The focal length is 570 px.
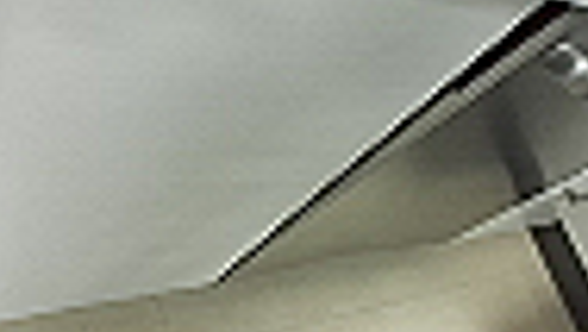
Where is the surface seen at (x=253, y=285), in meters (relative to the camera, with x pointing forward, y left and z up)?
(1.145, 0.079, -0.238)

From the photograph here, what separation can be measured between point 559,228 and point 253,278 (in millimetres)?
986

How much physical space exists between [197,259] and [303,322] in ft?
1.287

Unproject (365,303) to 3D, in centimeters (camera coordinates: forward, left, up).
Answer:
(126.1, -16.3, -30.9)

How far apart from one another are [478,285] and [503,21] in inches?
45.24

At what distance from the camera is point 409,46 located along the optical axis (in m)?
0.465

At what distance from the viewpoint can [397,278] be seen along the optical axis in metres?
1.343

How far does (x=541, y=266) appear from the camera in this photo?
1.655 m

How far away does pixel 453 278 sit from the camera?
1.439 meters

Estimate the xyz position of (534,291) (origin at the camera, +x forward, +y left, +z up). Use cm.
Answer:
(158.2, -69.5, -36.2)

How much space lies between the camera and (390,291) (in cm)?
131.5

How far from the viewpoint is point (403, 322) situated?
128.9cm

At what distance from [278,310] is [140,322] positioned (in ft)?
0.893

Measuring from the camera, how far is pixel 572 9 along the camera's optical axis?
441 millimetres

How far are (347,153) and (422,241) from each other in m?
0.652

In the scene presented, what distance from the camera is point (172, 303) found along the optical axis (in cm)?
104.8

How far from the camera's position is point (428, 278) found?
1396mm
